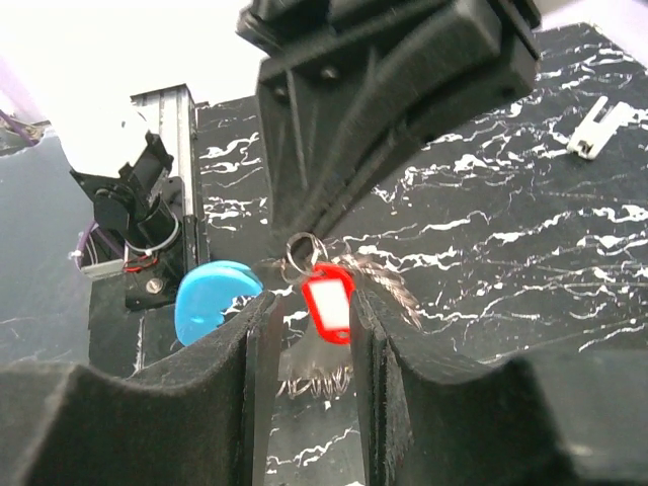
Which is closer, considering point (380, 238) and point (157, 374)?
point (157, 374)

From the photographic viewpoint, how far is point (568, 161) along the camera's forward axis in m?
0.517

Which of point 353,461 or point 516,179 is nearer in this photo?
point 353,461

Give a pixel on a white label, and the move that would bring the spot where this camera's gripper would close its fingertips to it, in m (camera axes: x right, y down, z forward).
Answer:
[327, 302], offset (0.009, 0.008, 0.029)

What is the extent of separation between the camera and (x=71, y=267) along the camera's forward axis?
48.7 cm

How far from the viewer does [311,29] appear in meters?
0.160

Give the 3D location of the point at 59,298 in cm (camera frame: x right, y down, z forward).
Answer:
(-31.2, 6.0, 46.3)

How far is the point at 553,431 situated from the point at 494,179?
0.525 meters

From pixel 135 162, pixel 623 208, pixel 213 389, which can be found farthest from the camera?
pixel 623 208

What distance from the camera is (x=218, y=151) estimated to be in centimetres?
58.7

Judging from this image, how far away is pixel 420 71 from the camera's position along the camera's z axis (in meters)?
0.125

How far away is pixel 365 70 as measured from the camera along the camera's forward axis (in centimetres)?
14.7

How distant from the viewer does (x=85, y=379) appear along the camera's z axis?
0.036 meters

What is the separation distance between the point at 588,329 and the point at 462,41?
379 mm

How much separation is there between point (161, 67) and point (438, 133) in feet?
2.089

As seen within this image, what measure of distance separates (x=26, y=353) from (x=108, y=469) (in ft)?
1.631

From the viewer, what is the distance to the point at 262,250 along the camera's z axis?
1.560ft

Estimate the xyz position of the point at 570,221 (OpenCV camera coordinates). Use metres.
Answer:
(0.289, -0.030, 0.464)

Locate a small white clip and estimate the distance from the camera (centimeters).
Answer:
(597, 128), 50.6 centimeters
